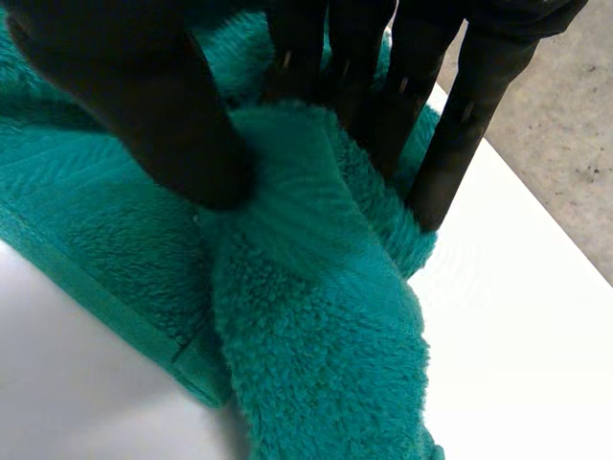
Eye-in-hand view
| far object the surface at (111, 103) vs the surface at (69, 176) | the surface at (69, 176) |
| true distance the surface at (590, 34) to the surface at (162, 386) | 642 mm |
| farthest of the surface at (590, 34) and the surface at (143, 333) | the surface at (590, 34) |
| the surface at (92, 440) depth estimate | 88 mm |
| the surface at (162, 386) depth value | 101 mm |
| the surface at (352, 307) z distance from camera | 93 mm |
